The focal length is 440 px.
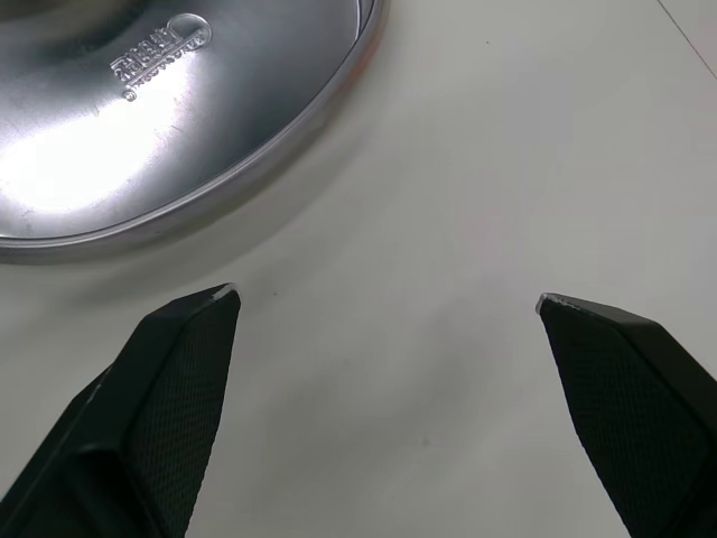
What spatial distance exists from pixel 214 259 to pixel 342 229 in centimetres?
4.1

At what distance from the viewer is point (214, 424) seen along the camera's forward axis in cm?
8.2

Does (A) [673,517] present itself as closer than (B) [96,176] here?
Yes

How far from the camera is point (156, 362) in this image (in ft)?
0.21

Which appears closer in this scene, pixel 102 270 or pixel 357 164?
pixel 102 270

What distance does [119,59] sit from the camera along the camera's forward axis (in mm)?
140

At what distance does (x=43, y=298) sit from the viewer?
0.394 feet

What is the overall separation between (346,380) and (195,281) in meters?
0.05

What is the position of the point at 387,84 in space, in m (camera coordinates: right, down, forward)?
(0.009, -0.066, 0.154)

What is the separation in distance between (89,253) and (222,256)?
0.04 meters

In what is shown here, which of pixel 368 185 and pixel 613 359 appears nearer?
pixel 613 359

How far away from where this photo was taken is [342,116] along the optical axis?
0.491ft

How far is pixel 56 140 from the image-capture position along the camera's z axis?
13.2cm

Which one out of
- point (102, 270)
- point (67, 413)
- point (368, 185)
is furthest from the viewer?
point (368, 185)

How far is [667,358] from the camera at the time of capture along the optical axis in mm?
67

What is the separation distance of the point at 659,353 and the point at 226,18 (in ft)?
0.52

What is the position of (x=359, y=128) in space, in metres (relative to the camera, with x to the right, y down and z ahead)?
(0.000, -0.049, 0.151)

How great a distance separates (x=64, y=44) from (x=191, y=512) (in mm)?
146

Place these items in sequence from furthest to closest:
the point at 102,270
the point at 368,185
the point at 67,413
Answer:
the point at 368,185 → the point at 102,270 → the point at 67,413

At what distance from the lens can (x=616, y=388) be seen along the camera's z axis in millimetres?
73

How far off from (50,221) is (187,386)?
9.1 cm

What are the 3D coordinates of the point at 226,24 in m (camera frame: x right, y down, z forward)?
(-0.046, -0.085, 0.150)

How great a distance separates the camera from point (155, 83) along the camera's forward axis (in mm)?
141
